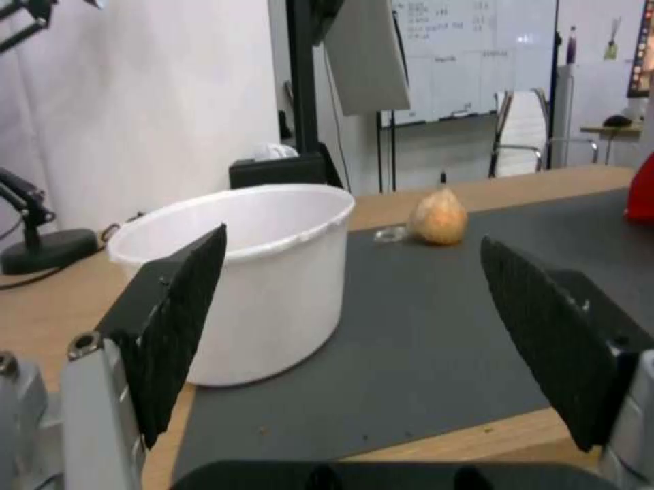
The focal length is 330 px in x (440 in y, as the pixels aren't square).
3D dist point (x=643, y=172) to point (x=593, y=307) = 22.5 in.
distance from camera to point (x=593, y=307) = 3.3 in.
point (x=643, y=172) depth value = 19.0 in.
